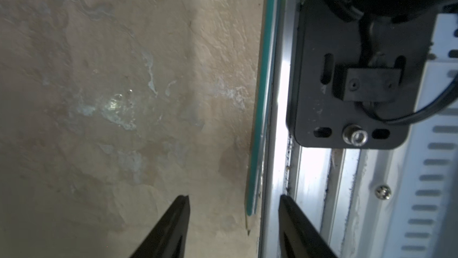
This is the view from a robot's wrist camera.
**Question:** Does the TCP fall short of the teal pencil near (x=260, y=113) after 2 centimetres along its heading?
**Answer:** yes

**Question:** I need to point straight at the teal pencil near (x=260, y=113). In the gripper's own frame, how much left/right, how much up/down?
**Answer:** right by 1.4 centimetres; up by 3.2 centimetres

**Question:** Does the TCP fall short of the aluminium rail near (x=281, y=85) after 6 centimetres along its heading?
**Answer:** no

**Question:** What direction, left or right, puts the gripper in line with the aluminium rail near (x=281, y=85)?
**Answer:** right

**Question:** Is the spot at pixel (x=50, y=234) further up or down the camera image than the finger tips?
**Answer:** down

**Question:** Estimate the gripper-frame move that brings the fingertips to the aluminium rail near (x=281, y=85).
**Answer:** right by 2.6 centimetres; up by 4.8 centimetres; forward by 3.9 centimetres

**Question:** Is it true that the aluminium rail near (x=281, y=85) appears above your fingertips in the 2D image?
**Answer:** yes

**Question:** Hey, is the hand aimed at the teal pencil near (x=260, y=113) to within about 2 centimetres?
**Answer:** no

